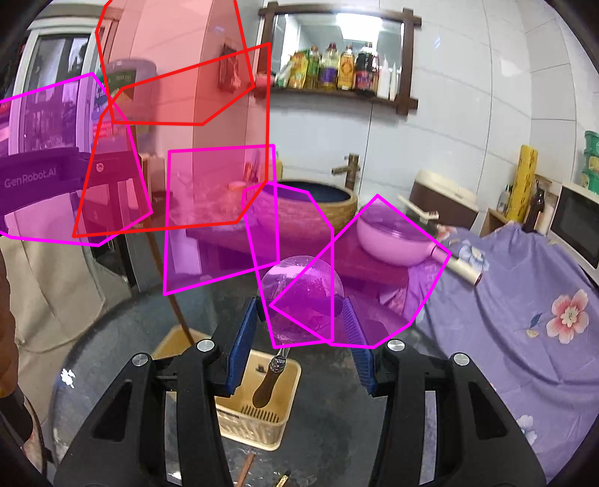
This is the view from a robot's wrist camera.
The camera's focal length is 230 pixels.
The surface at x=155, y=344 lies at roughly 34.4cm from the camera.
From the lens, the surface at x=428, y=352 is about 38.8cm away.
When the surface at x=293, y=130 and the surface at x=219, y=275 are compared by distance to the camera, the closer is the surface at x=219, y=275.
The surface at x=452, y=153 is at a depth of 83.9cm.
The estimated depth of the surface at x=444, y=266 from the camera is 60.5cm.
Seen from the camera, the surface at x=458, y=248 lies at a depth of 59.9cm.
